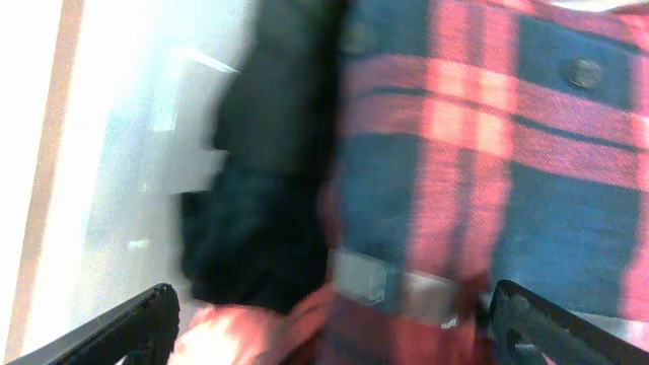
### What's the camera depth reading for the dark cloth located at column 265, row 183?
8.0 inches from the camera.

### Quick one: depth of the surface at column 466, row 146?
Close to 4.4 inches.

### What depth does the camera see the plaid shirt located at column 507, row 133 at?
That's 4.4 inches.

### What's the z-distance of the surface at column 502, row 56 from the camera?
About 4.7 inches from the camera.

### Estimate the camera's range to the surface at column 331, row 42.
7.8 inches or so.

### How far would I have to move to get from the dark cloth located at column 265, row 183 to the plaid shirt located at column 507, row 133 in a straight line?
Best guess: 5.4 inches.

### How much larger is the depth of the surface at column 66, row 41 than that of the surface at column 256, row 189?
Looks like 5.2 inches.

### How far does the camera sit from the surface at column 235, row 214?
8.0 inches.

